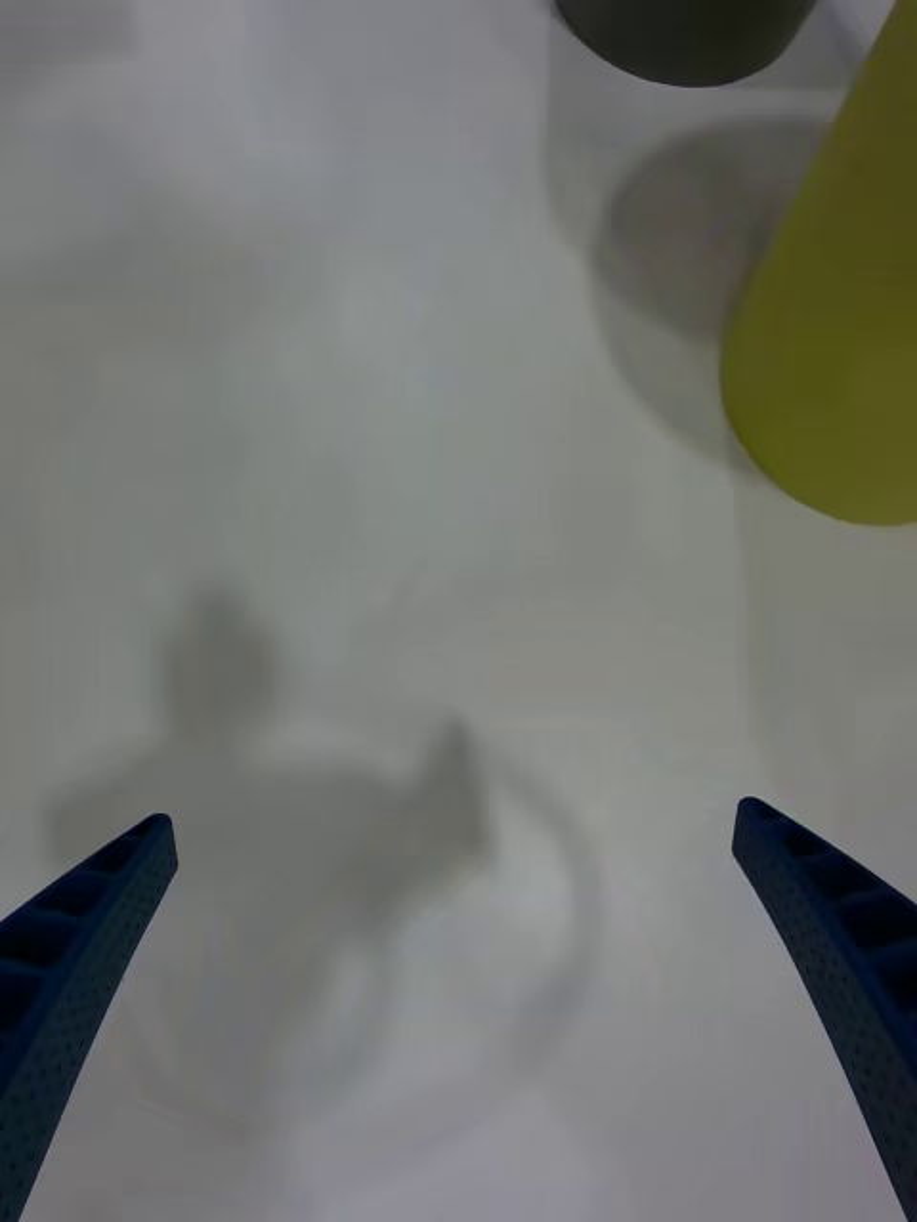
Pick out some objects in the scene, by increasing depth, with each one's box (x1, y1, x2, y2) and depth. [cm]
yellow cylinder: [720, 0, 917, 523], 30.7 cm
dark gray cylinder: [558, 0, 814, 86], 40.3 cm

